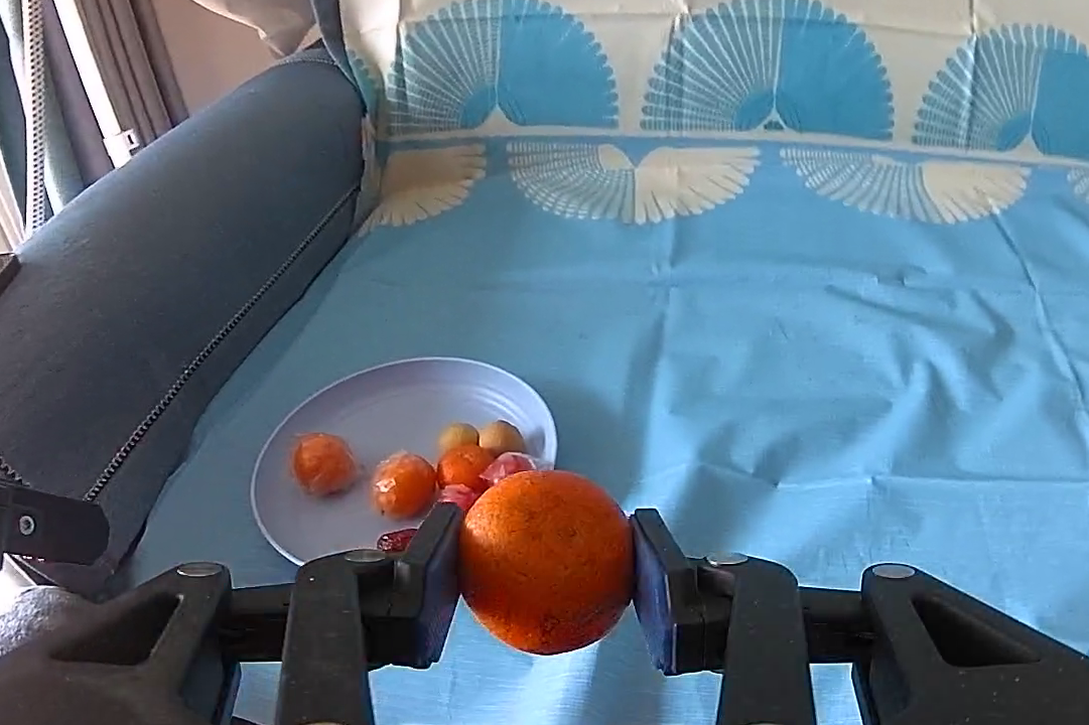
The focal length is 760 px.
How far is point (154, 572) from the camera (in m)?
0.408
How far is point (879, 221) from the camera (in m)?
0.640
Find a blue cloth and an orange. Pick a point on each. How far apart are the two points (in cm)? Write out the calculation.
Blue cloth: at (1088, 416), depth ≈ 41.3 cm
Orange: at (545, 547), depth ≈ 11.8 cm
Difference in the image plane ≈ 36.5 cm
Depth difference = 41.3 - 11.8 = 29.5 cm
Total distance = sqrt(difference in the image plane^2 + depth difference^2) = sqrt(36.5^2 + 29.5^2) = 46.9 cm
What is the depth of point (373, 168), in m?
0.824
